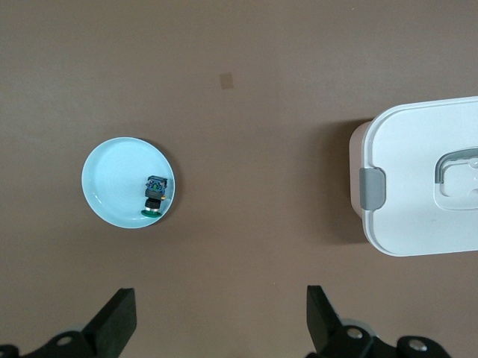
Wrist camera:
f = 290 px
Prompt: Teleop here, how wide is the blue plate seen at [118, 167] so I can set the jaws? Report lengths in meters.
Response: 0.182 m

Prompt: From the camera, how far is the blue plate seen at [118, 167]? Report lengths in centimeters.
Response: 58.0 cm

